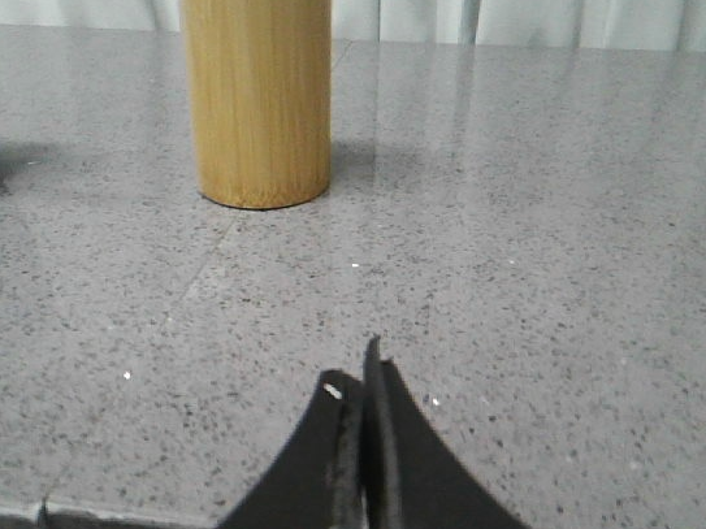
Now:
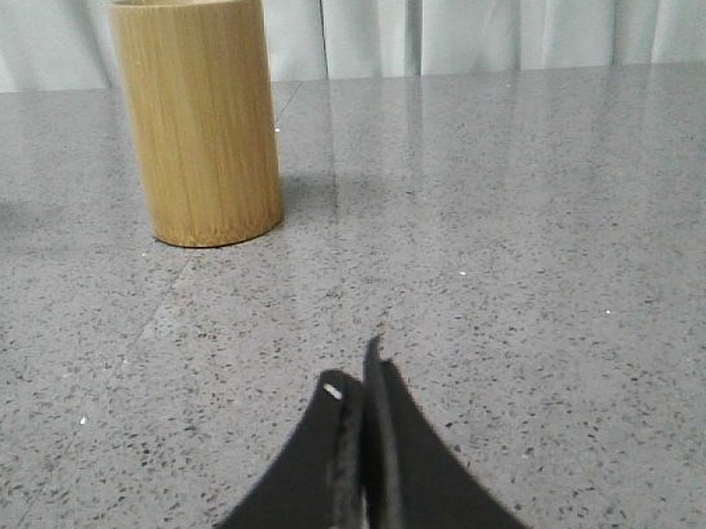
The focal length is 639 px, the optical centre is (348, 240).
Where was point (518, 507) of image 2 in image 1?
[560, 510]
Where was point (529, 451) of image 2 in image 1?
[574, 454]
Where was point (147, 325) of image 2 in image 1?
[192, 284]
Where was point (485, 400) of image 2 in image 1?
[531, 397]
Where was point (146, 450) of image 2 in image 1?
[189, 412]
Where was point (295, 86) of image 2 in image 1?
[345, 45]
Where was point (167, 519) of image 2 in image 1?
[207, 483]
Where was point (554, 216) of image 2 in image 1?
[609, 210]
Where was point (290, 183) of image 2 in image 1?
[337, 149]
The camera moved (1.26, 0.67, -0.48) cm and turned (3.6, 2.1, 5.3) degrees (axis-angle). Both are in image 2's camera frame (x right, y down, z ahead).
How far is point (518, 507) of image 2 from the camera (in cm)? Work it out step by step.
Match in image 1: (560, 510)
Lens distortion: small
Without the rotation = (560, 510) rotated by (-3.6, -2.1, -5.3) degrees = (566, 535)
Shift in x = 566 - 518 = 48 px
Pixels from centre = 566 - 348 = 218 px
Depth = (focal length * move right - pixels from centre * move ahead) / shift = (639 * 1.26 - 218 * (-0.48)) / 48 = (805.14 - (-104.64)) / 48 = 909.78 / 48 = 19.0 cm
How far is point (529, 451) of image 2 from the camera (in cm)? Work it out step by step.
Match in image 1: (574, 454)
Lens distortion: small
Without the rotation = (574, 454) rotated by (-3.6, -2.1, -5.3) degrees = (573, 475)
Shift in x = 573 - 529 = 44 px
Pixels from centre = 573 - 348 = 225 px
Depth = (focal length * move right - pixels from centre * move ahead) / shift = (639 * 1.26 - 225 * (-0.48)) / 44 = (805.14 - (-108)) / 44 = 913.14 / 44 = 20.8 cm
